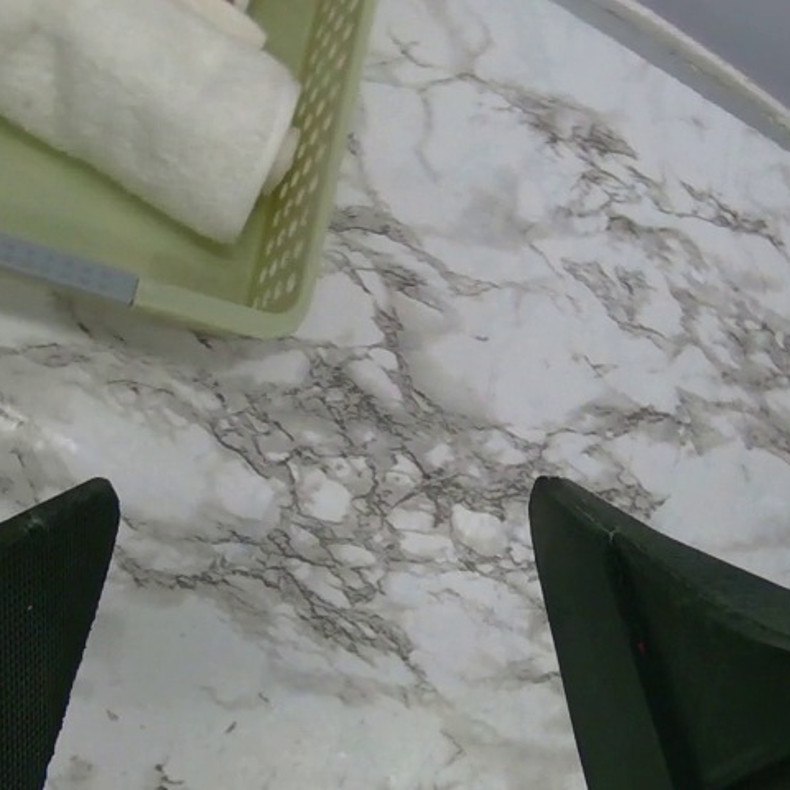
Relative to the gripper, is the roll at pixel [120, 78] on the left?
yep
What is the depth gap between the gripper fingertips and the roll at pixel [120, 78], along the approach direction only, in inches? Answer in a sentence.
The roll at pixel [120, 78] lies ahead of the gripper tips, along the gripper axis, by 7.9 in.
